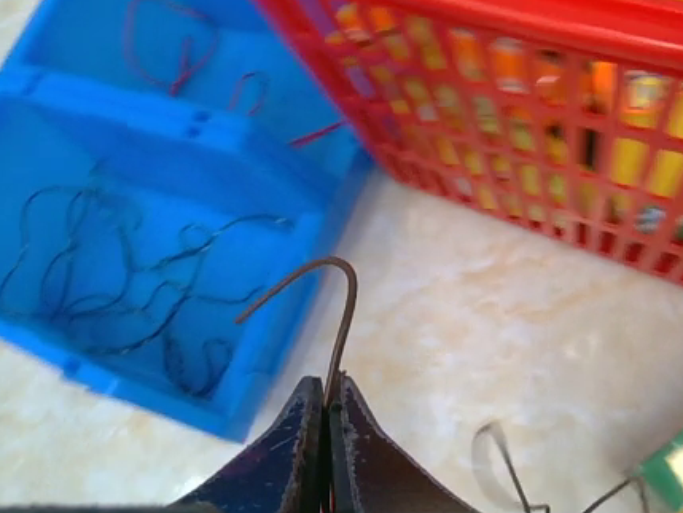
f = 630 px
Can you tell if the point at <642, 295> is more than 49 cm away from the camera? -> No
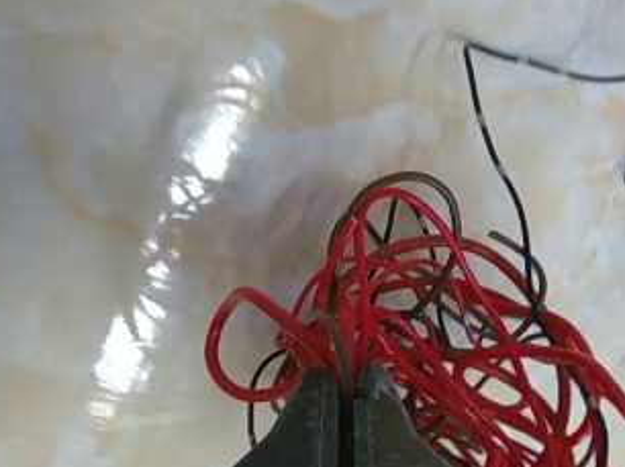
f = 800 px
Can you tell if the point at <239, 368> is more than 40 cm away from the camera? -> No
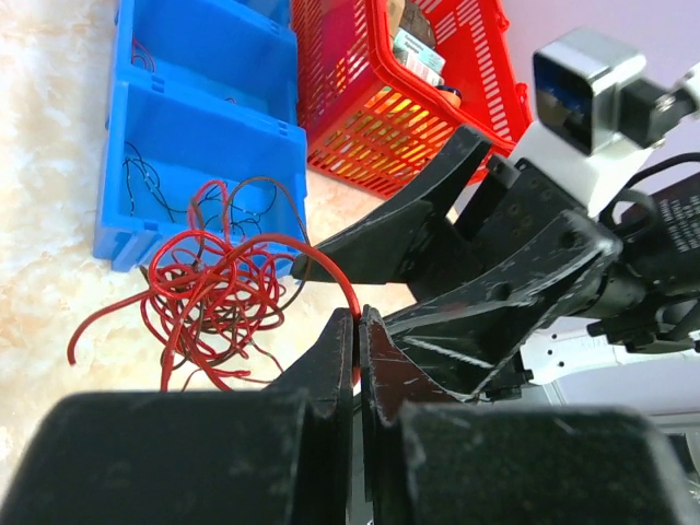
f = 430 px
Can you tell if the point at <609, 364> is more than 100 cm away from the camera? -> No
